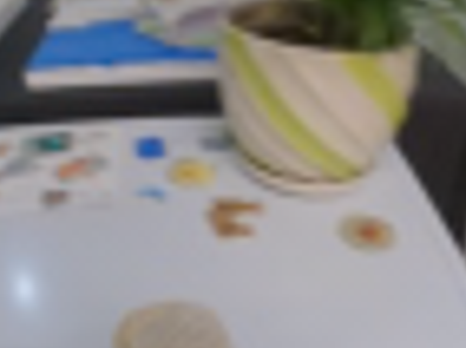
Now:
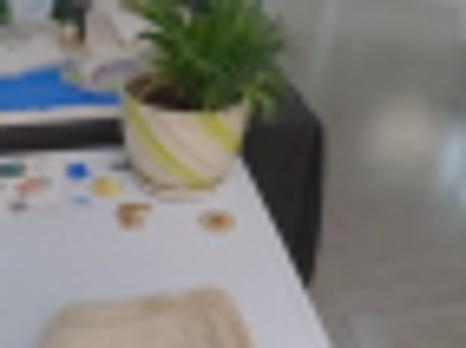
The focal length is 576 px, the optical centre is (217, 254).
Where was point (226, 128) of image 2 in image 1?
[390, 80]
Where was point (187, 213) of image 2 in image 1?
[321, 217]
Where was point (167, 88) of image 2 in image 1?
[290, 24]
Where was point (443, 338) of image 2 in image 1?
out of view
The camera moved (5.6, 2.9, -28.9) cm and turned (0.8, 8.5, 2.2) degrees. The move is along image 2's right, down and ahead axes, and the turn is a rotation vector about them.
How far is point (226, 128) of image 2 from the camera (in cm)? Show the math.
In image 1: (390, 80)
Lens distortion: too large to triangulate
Depth by eye: about 73.9 cm
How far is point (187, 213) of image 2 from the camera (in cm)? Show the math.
In image 1: (321, 217)
Lens distortion: small
Corrected for the turn = (321, 217) rotated by (-0.8, -8.5, -2.2) degrees = (233, 223)
Disparity in x = 233 - 187 = 46 px
Pixels from centre = 233 - 217 = 16 px
Depth = (focal length * move right - pixels from centre * move ahead) / disparity = (576 * 5.6 - 16 * (-28.9)) / 46 = (3225.6 - (-462.4)) / 46 = 3688 / 46 = 80.2 cm
